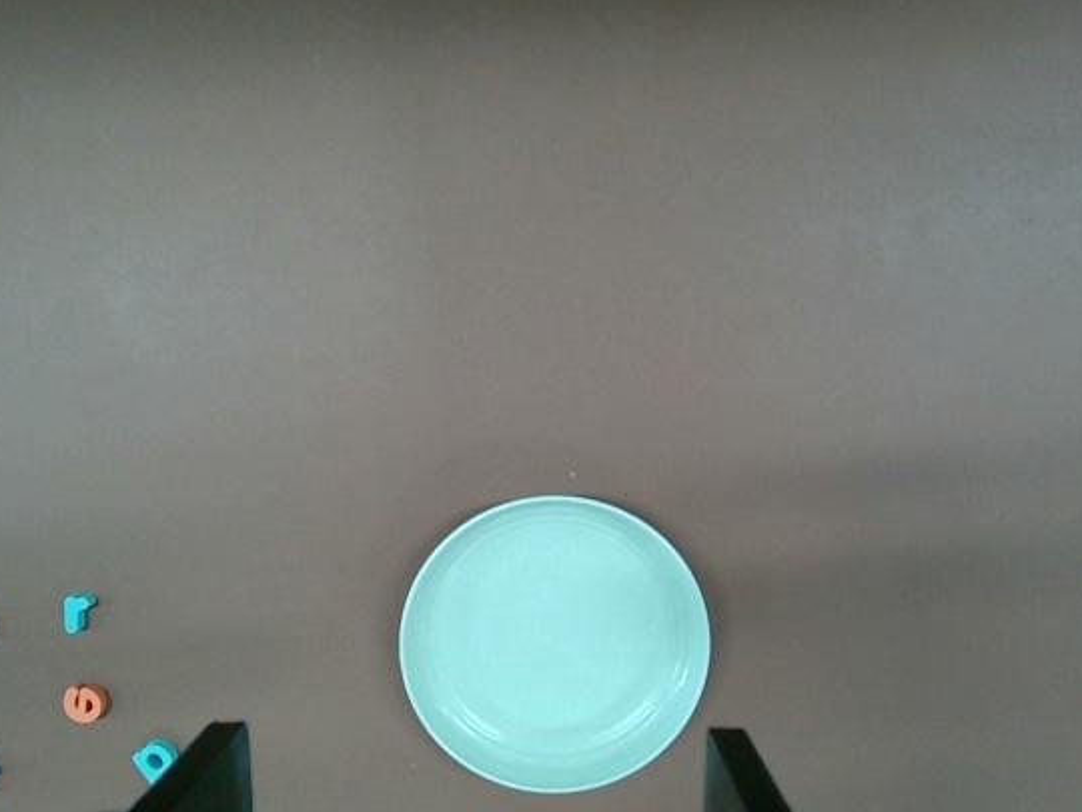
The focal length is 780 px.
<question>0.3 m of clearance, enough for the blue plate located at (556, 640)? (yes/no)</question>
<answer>Yes.</answer>
